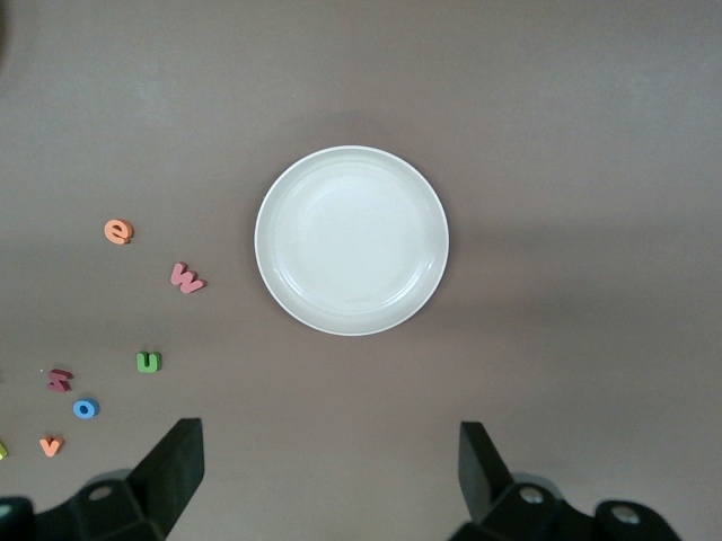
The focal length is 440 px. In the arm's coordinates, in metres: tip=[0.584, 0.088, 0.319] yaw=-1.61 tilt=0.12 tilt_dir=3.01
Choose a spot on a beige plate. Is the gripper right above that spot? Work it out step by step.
Beige plate: at (350, 241)
Going straight down, the gripper lands at: (353, 260)
Offset right in the picture: about -0.003 m
Offset up in the picture: about 0.020 m
Picture right, in the arm's axes = (cos(yaw), sin(yaw)) = (cos(-1.61), sin(-1.61)) = (-0.039, -0.999)
Picture up, in the arm's axes = (-sin(yaw), cos(yaw)) = (0.999, -0.039)
Move = offset right * picture right + offset up * picture up = -0.003 * (-0.039, -0.999) + 0.020 * (0.999, -0.039) = (0.020, 0.002) m
New position = tip + move = (0.584, 0.088) + (0.020, 0.002) = (0.604, 0.090) m
Distance to move = sqrt(0.020^2 + 0.002^2) = 0.02010 m
Lined up (within 0.02 m)? 0.02010 >= 0.02, so no
